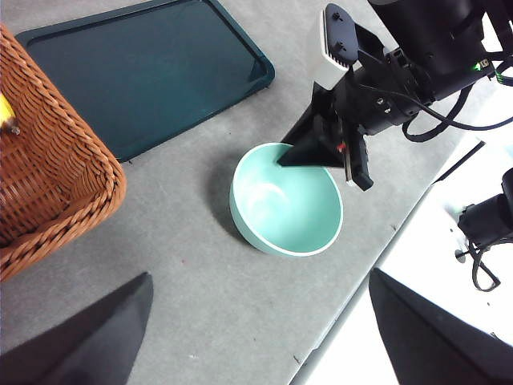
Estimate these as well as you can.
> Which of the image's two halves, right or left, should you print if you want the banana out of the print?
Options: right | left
right
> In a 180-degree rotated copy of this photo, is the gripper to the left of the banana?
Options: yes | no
yes
